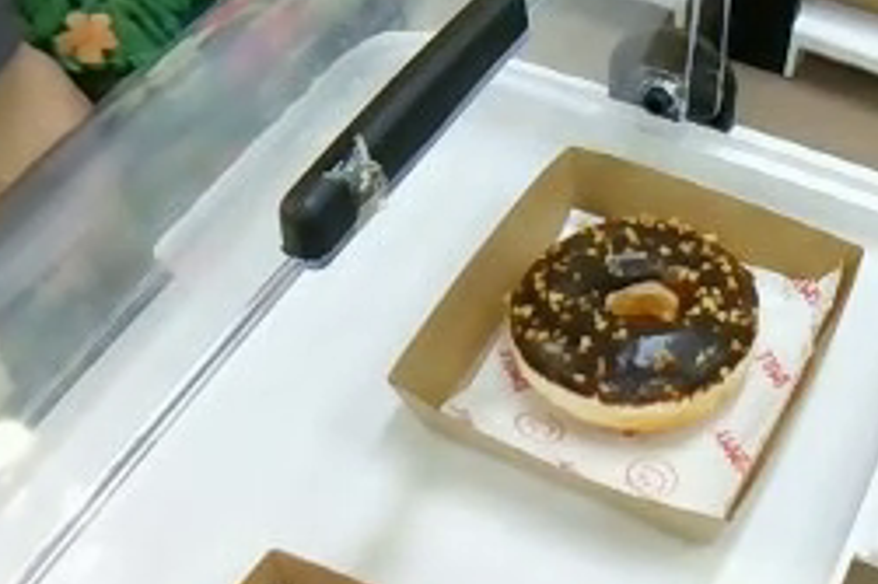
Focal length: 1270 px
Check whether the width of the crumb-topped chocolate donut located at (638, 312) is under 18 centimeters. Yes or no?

Yes.

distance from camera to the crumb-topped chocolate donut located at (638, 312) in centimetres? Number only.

46.4

